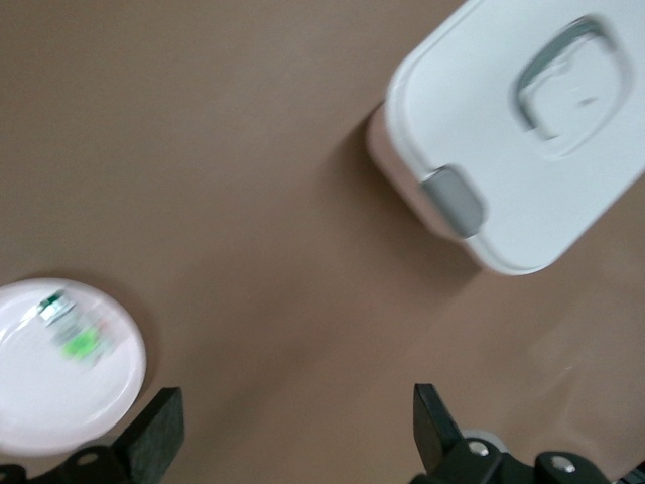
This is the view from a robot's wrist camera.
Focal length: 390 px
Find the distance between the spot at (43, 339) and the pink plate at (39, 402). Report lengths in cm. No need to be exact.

7 cm

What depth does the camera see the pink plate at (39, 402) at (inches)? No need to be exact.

17 in

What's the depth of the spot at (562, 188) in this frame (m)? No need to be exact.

0.37 m

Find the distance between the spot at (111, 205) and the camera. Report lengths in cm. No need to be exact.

42 cm

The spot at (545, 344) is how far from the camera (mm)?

586 mm

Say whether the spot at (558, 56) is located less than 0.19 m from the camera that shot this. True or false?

False

